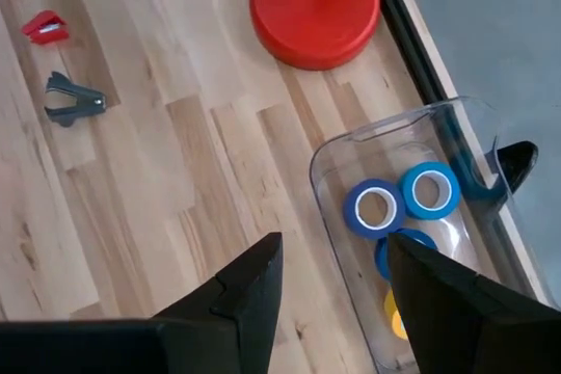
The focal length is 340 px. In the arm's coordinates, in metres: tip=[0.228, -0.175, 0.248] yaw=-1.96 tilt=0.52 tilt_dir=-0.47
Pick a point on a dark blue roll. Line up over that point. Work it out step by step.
Dark blue roll: at (374, 186)
Spot straight below the gripper: (306, 241)
Gap right in the picture ≈ 0.069 m
Gap up in the picture ≈ 0.056 m
Picture right, in the arm's axes = (cos(yaw), sin(yaw)) = (cos(-1.96), sin(-1.96)) = (-0.379, -0.925)
Picture up, in the arm's axes = (-sin(yaw), cos(yaw)) = (0.925, -0.379)
Move = gap right · picture right + gap up · picture up = 0.069 · (-0.379, -0.925) + 0.056 · (0.925, -0.379) = (0.026, -0.085) m
Goal = tip + move = (0.228, -0.175) + (0.026, -0.085) = (0.254, -0.260) m
Distance to move = √(0.026² + (-0.085)²) = 0.089 m
Already lined up (within 0.02 m)? 0.089 ≥ 0.02, so no
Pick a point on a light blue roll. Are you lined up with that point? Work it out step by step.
Light blue roll: at (433, 170)
Spot straight below the gripper: (306, 241)
Gap right in the picture ≈ 0.133 m
Gap up in the picture ≈ 0.074 m
Picture right, in the arm's axes = (cos(yaw), sin(yaw)) = (cos(-1.96), sin(-1.96)) = (-0.379, -0.925)
Picture up, in the arm's axes = (-sin(yaw), cos(yaw)) = (0.925, -0.379)
Move = gap right · picture right + gap up · picture up = 0.133 · (-0.379, -0.925) + 0.074 · (0.925, -0.379) = (0.018, -0.151) m
Goal = tip + move = (0.228, -0.175) + (0.018, -0.151) = (0.246, -0.326) m
Distance to move = √(0.018² + (-0.151)²) = 0.152 m
Lined up (within 0.02 m)? 0.152 ≥ 0.02, so no
